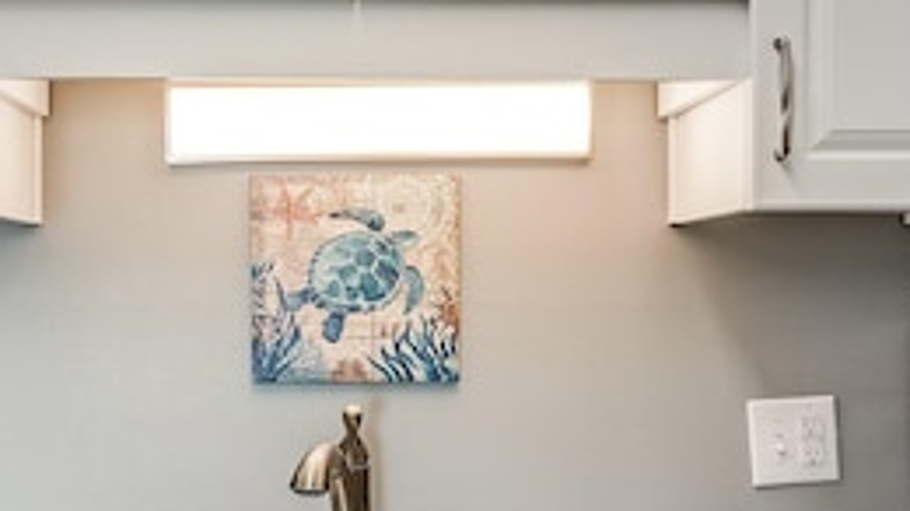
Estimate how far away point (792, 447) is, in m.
1.84
